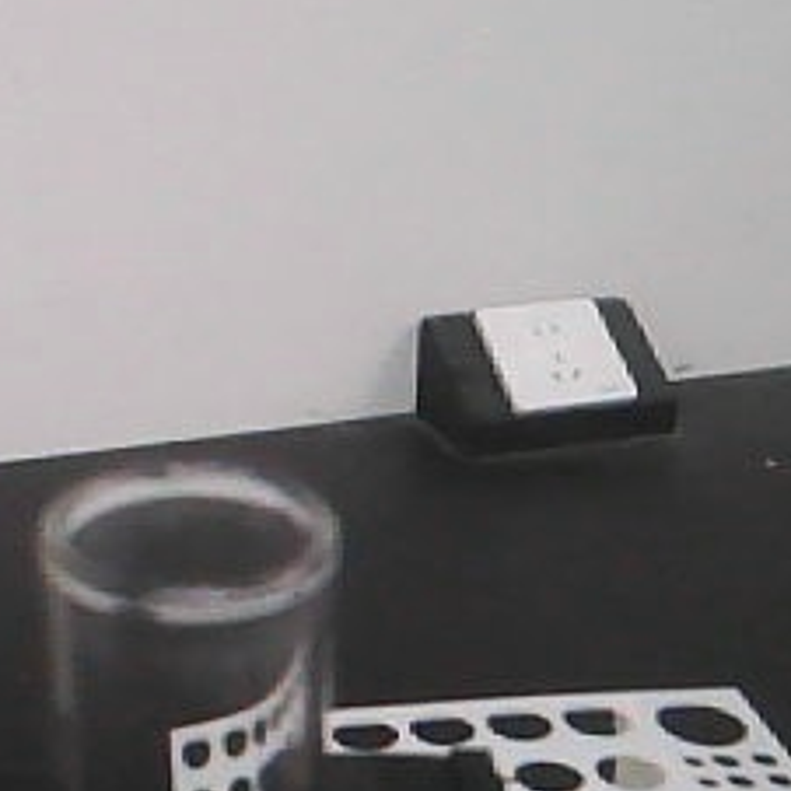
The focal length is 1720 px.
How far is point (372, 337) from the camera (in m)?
1.140
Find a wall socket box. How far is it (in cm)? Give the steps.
Pixel: (565, 372)
Endpoints: (419, 388), (656, 363)
Apparent span = √((656 − 419)² + (388 − 363)²) = 238 px
Actual span ≈ 15.3 cm
Depth = focal length × actual span ÷ apparent span = 1720 × 15.3 ÷ 238 = 110.6 cm
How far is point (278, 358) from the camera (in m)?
1.127
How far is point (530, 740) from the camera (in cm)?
62.2
